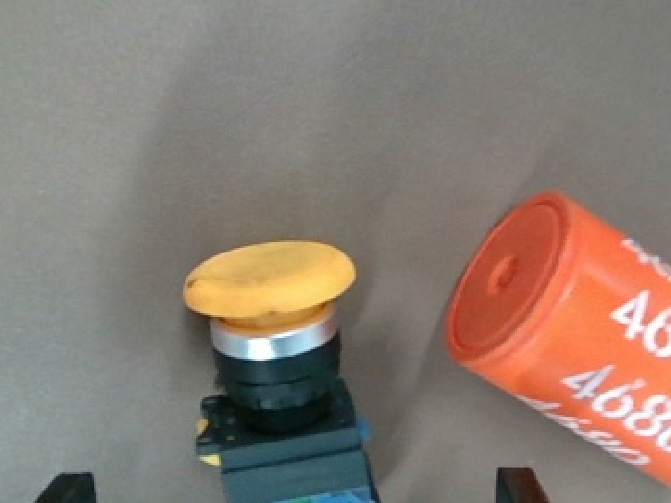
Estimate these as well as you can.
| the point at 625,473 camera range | 213 mm |
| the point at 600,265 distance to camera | 154 mm |
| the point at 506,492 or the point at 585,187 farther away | the point at 585,187 |
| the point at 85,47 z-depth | 172 mm |
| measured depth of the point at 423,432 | 204 mm |
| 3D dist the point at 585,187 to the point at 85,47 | 129 mm |
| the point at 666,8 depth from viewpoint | 185 mm |
